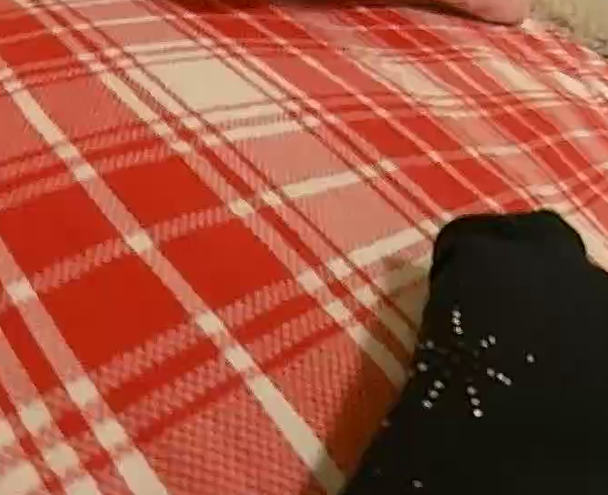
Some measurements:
Q: camera distance: pixel (368,234) less than pixel (414,377)? True or false?
A: false
Q: camera distance: pixel (168,148) less than pixel (123,257)? True or false?
A: false
Q: camera distance: pixel (271,407) less than pixel (295,196)? True or false?
A: true
Q: Give me the depth of pixel (26,207). Answer in cm.
A: 15.5 cm
Q: Tell me how far it is between pixel (26,207) and pixel (295,196). Answer in cm.
A: 9.0 cm
Q: What's the length of the vector from pixel (168,148) to pixel (123,257) (cm)?
A: 5.7 cm
